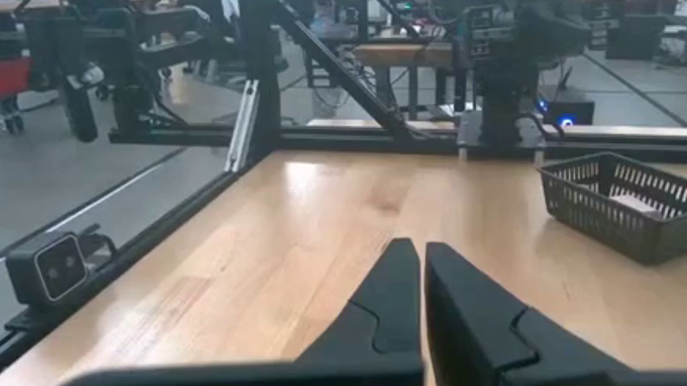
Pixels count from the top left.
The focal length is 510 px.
Q1. Camera distance of point column 235, row 273?
A1. 18.5 inches.

Q2. Tell me the distance between point column 349, row 66 and point column 221, row 202.
A2. 10.8 inches.

Q3. Can you tell me which is farther away, point column 188, row 52 or point column 349, row 66?
A3. Point column 188, row 52.

Q4. How far does point column 334, row 70 lie from the point of view of this shot?
A4. 29.1 inches.

Q5. Distance from camera: which is greater, point column 577, row 32 or point column 221, row 202?
A5. Point column 221, row 202.

Q6. Give an estimate of the distance between point column 577, row 32 and point column 52, row 37.
A6. 25.2 inches.

